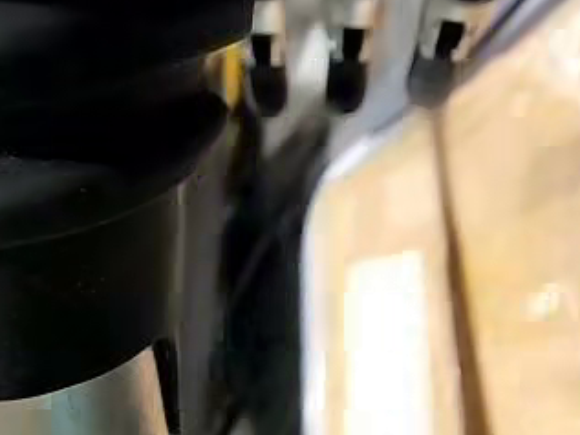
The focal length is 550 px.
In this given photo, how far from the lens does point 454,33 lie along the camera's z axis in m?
0.138

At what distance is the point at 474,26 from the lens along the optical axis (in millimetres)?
137

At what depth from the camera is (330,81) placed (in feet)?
0.531

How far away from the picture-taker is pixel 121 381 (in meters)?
0.074

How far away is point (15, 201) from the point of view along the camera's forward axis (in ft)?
0.177

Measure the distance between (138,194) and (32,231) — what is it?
11 millimetres

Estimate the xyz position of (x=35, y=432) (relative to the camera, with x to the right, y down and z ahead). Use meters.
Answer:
(-0.032, 0.027, 0.072)

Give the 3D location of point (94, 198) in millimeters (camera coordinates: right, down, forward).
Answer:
(-20, -2, 57)

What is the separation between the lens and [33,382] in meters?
0.068

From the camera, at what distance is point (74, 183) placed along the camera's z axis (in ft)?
0.183

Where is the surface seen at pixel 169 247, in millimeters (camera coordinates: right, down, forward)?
(-16, 4, 73)

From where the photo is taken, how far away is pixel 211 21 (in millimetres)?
59

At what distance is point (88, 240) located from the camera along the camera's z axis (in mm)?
61
